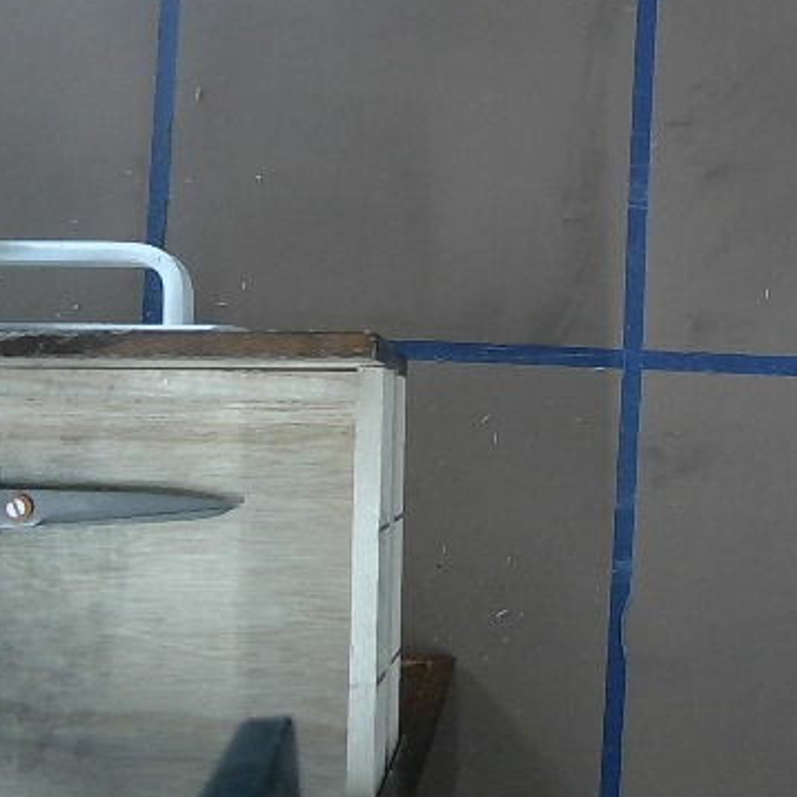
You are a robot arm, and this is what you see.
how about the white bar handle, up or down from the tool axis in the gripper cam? up
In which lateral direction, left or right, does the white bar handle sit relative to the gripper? left
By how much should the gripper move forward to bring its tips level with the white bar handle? approximately 22.1 cm
